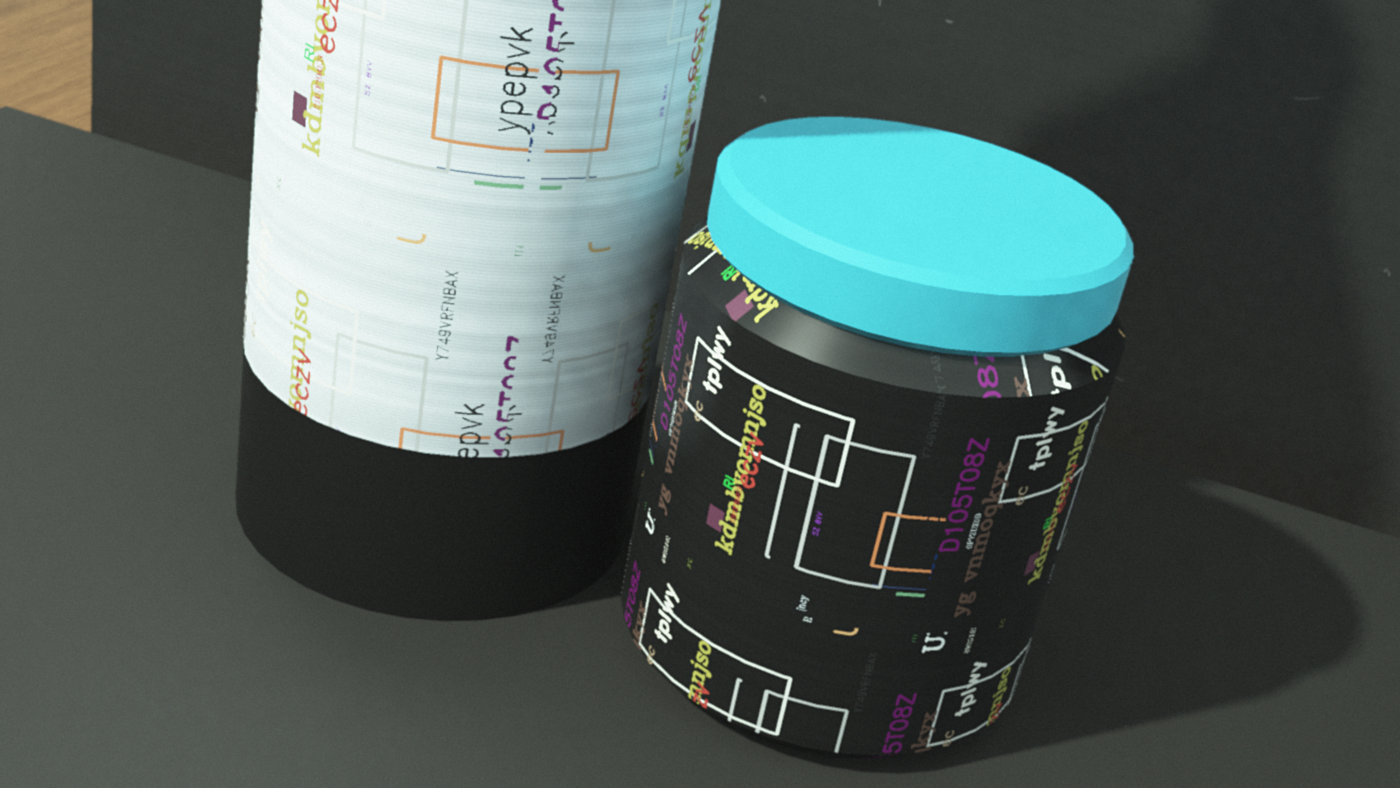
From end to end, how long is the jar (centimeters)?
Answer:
12.7 centimeters end to end.
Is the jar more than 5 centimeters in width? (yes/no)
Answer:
yes
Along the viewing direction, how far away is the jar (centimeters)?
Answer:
Its depth is about 30.8 centimeters.
